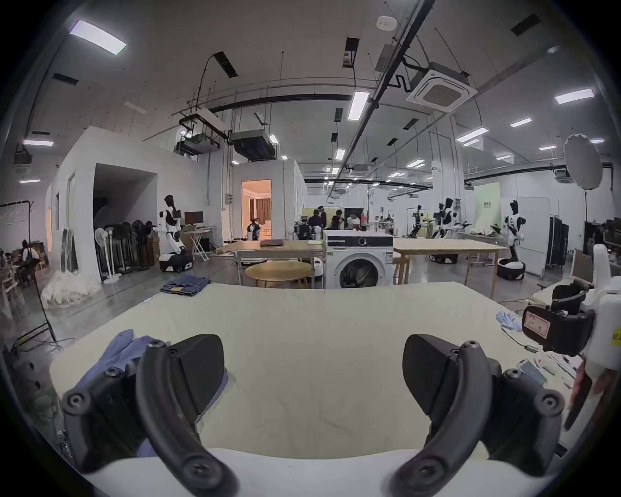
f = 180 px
Q: For this image, is pixel column 382, row 188 less than 12 m away from the camera? True or false?
A: true
Q: How much distance separates the camera from pixel column 334, row 245 in metres?
A: roughly 1.48 m
Q: Which is nearest the camera out of pixel column 180, row 190 and pixel column 256, row 178?
A: pixel column 180, row 190
Q: Work out how far pixel column 382, row 188 is from pixel column 354, row 237. [metres]
A: roughly 6.91 m
Q: I'd like to know how much farther pixel column 433, row 143 is than pixel column 310, row 401 from where the camera is. [metres]
A: roughly 4.82 m
Q: How far does pixel column 354, row 237 lie from the point of view of this shot in metres?
A: roughly 1.47 m
